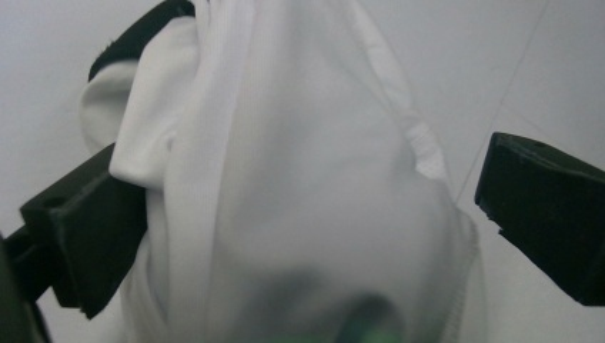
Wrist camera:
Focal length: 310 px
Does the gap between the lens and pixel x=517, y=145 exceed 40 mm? Yep
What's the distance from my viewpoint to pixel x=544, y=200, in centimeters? That's 7.0 cm.
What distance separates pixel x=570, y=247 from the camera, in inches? The depth is 2.6 in.
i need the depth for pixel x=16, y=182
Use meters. It's roughly 0.121 m from the lens.
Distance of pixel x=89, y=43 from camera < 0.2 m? Yep
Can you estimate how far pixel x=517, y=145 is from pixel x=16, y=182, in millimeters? Straight line: 173 mm.
